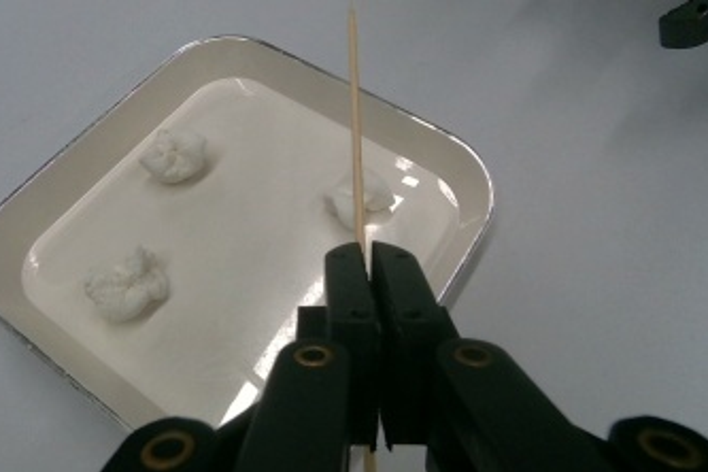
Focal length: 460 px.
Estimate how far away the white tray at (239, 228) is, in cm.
17.6
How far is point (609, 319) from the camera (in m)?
0.167
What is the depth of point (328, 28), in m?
0.235
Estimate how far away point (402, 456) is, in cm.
14.6
